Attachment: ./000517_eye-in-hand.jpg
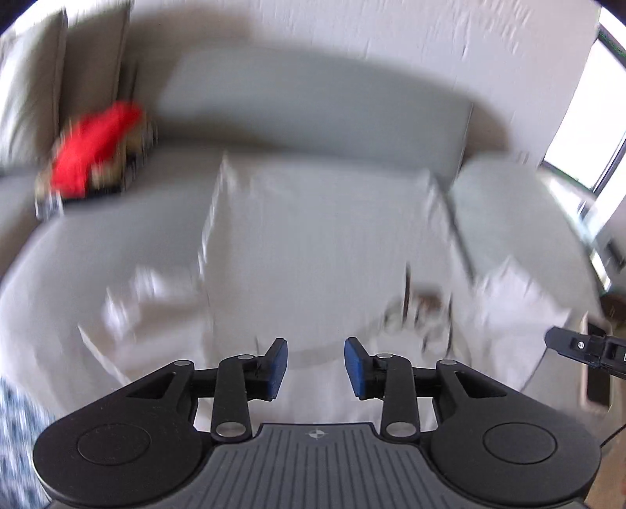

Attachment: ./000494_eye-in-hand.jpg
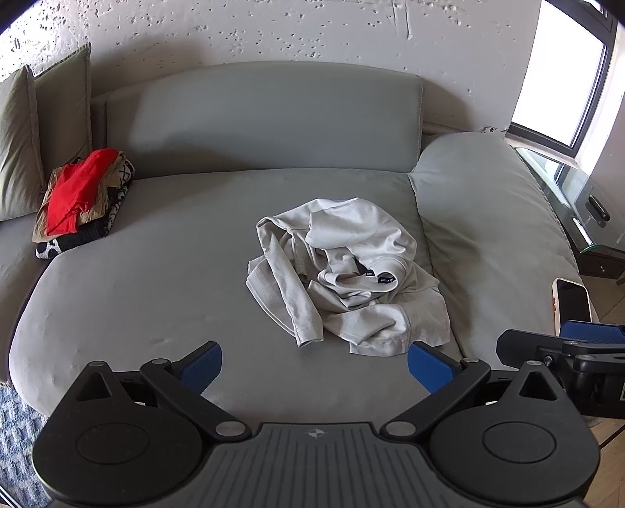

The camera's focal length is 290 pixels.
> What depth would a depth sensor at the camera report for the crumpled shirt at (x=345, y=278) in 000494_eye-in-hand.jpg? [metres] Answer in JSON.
{"estimate_m": 0.395}
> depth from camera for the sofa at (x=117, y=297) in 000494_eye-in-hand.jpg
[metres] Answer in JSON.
{"estimate_m": 0.387}
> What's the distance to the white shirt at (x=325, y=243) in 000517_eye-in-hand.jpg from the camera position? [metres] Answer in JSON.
{"estimate_m": 0.423}
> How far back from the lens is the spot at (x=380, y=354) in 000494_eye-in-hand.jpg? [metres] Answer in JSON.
{"estimate_m": 0.343}
